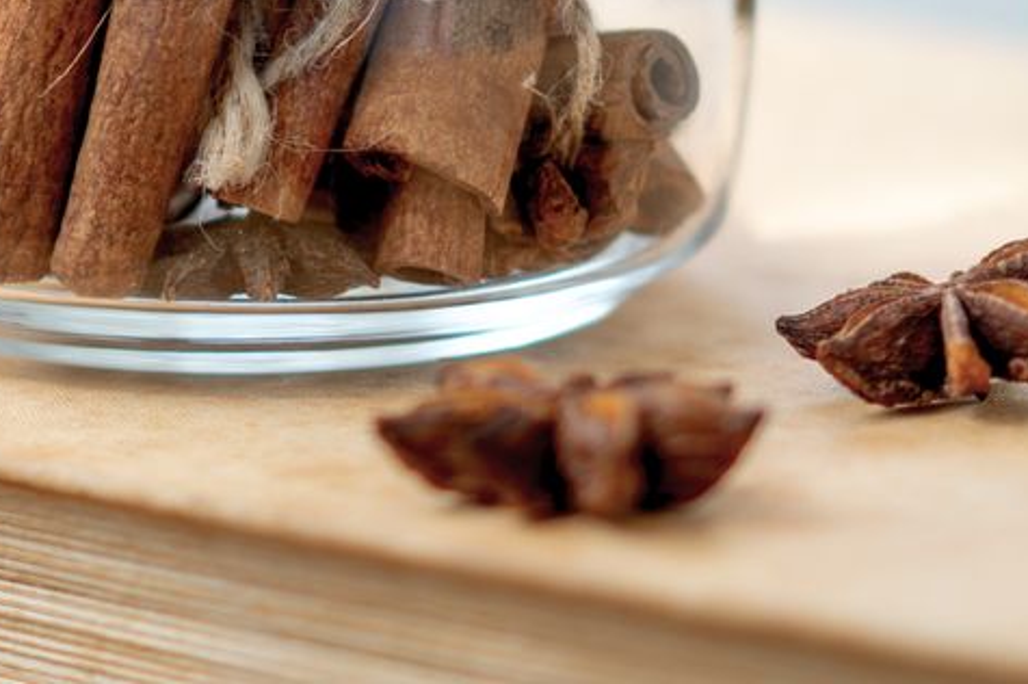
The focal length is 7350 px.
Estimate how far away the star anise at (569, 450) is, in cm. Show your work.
Edge pixels: (373, 429), (742, 457)
Physical size ≈ 3.3 cm
Size in pixels = √((742 - 373)² + (457 - 429)²) = 370 px
Depth = focal length · physical size / size in pixels = 7350 · 3.3 / 370 = 65.6 cm
